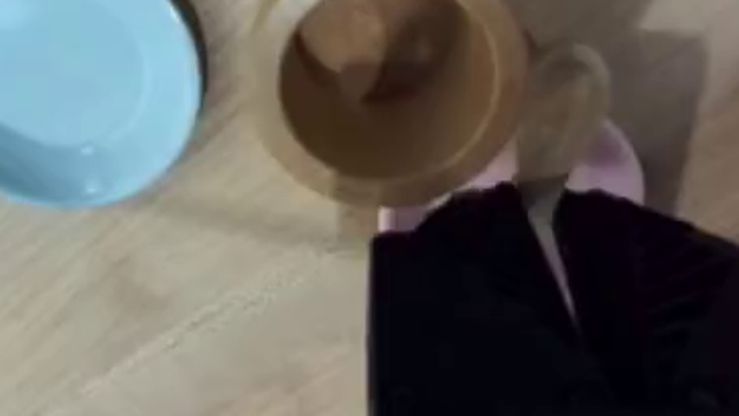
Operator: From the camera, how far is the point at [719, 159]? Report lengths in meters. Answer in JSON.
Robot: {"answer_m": 0.229}
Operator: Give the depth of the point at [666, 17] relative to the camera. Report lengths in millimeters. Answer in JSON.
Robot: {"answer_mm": 205}
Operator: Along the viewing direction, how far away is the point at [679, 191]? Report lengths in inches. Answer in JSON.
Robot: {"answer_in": 9.2}
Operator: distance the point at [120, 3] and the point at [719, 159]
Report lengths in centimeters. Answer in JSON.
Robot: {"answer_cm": 18.1}
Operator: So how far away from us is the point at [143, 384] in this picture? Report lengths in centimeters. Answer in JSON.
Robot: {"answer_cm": 25.9}
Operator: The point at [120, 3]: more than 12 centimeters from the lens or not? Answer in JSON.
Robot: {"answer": true}
